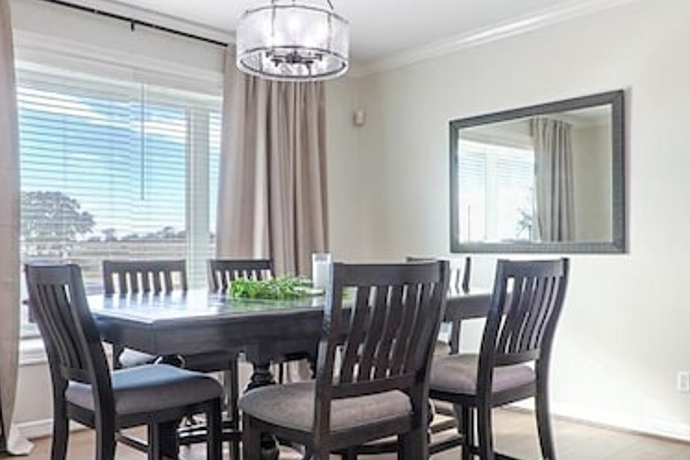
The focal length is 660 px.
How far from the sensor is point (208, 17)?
4.04 m

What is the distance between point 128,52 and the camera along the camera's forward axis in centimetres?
392

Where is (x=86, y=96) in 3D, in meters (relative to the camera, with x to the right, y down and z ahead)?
(-1.50, -0.76, 3.81)

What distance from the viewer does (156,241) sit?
405 cm

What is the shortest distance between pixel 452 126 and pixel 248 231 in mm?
1556

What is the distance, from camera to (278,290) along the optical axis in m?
2.50

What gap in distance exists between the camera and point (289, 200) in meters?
4.53

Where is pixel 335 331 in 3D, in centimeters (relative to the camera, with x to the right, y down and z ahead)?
(-3, 28, 177)

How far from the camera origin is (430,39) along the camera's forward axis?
457 cm

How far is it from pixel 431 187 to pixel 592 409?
1.81 m

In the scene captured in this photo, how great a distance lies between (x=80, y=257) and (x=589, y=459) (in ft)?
9.52

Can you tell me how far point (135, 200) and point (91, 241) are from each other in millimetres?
377

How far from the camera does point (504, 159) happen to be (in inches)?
168

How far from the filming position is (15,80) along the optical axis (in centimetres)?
340

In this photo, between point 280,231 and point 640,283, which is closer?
point 640,283

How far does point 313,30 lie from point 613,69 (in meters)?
2.00

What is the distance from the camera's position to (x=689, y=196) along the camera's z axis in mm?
3478

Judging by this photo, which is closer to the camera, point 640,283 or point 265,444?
point 265,444

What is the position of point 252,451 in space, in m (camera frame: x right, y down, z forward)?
(-0.29, 0.69, 2.00)

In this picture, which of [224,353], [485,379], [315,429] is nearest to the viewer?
[315,429]

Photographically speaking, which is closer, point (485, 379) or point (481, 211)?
point (485, 379)

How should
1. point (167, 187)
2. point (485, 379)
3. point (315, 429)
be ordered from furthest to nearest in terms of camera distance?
point (167, 187) → point (485, 379) → point (315, 429)

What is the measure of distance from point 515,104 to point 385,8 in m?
1.00
